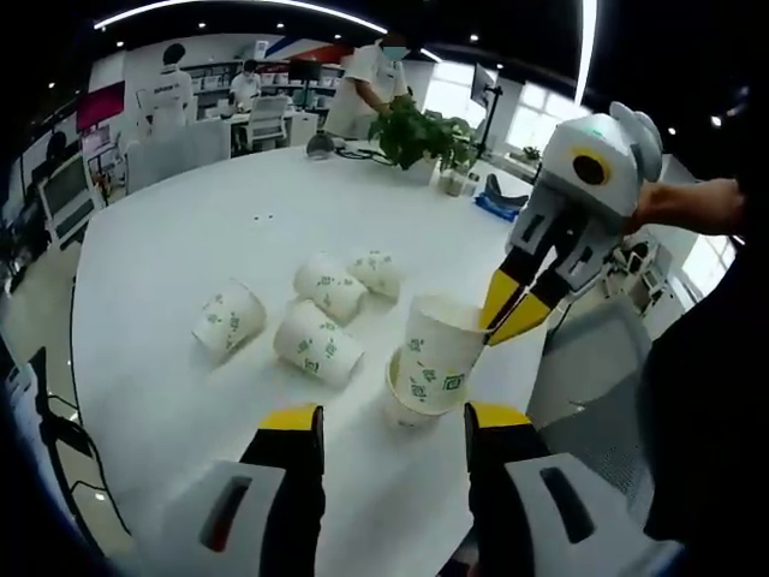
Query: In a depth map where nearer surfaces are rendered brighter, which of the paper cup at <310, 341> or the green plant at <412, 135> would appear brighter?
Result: the paper cup
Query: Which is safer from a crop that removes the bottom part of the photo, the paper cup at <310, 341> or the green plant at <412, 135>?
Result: the green plant
